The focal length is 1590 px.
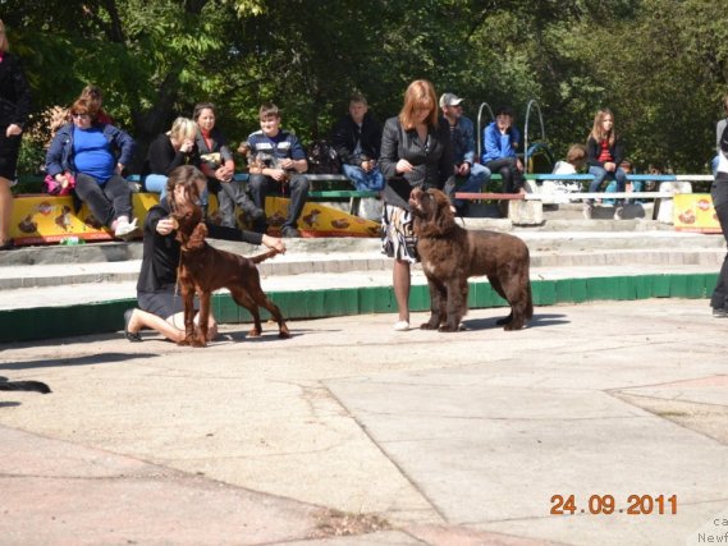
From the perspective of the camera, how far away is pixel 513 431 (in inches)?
303

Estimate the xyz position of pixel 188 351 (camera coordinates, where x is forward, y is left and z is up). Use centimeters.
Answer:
(1108, 122, -54)

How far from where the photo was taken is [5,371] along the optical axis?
10.1 m

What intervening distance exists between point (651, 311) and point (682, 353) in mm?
3449

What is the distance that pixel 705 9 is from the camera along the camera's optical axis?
4059 cm

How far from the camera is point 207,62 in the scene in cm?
2866

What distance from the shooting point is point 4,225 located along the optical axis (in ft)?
54.2

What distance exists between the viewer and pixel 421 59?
29.4m

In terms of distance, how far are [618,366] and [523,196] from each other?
1195cm

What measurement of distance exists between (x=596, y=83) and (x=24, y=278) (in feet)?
97.6

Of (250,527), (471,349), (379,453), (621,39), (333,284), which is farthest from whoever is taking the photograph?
(621,39)

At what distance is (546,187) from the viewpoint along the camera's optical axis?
79.2 feet

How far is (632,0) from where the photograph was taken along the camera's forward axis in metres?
42.3

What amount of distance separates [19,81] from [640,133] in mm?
31362

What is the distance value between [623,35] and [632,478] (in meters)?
37.4

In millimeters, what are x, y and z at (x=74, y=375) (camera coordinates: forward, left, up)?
(9748, 1776, -629)

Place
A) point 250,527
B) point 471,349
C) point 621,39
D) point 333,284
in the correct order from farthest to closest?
1. point 621,39
2. point 333,284
3. point 471,349
4. point 250,527

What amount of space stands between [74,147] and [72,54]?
5.21m

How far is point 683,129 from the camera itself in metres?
43.1

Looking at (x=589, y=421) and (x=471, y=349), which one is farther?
(x=471, y=349)

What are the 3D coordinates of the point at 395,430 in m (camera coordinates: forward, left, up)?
(7.71, -0.15, -0.76)

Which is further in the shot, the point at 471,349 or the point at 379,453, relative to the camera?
the point at 471,349

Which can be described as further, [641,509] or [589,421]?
[589,421]
